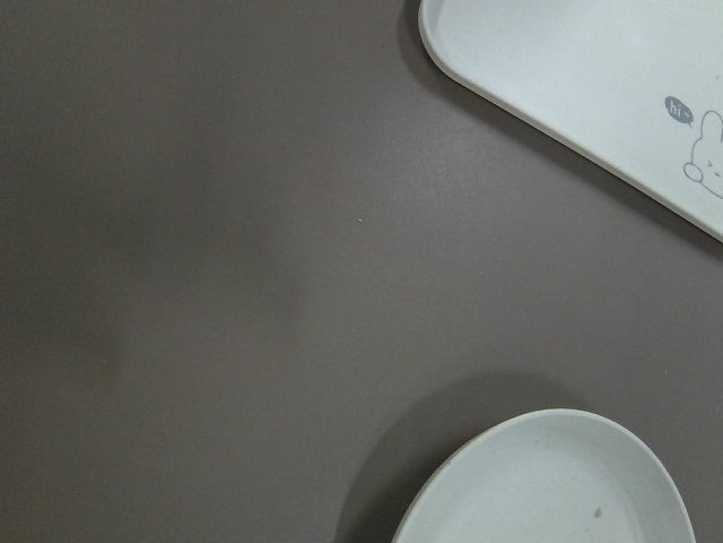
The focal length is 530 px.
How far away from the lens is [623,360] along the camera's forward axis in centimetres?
32.3

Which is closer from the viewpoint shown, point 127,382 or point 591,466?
point 127,382

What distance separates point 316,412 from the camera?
0.823 feet

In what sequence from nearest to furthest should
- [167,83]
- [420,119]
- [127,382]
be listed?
[127,382], [167,83], [420,119]

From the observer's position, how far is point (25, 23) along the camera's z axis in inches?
8.92

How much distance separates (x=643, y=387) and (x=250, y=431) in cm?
24.2

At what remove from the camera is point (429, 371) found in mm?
275

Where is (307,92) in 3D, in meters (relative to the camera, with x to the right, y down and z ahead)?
(-0.028, -0.094, 0.270)

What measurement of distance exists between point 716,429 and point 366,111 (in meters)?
0.31

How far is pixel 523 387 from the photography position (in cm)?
29.5

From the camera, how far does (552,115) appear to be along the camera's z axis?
32.2 cm

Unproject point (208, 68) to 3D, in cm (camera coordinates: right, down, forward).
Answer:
(-7.4, -9.9, 25.3)

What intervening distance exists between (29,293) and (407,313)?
0.17m

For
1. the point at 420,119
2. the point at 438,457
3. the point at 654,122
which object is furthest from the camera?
the point at 654,122

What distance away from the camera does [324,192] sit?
26.6cm

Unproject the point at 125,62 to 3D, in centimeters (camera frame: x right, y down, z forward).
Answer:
(-10.8, -9.7, 24.0)

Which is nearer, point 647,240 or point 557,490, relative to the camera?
point 557,490

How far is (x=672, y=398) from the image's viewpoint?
335 millimetres

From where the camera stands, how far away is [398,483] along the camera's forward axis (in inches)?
10.27

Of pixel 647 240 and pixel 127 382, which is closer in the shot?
pixel 127 382

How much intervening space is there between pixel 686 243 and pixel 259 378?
0.30 m

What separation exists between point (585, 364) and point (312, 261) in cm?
17.6

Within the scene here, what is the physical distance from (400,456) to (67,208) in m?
0.19
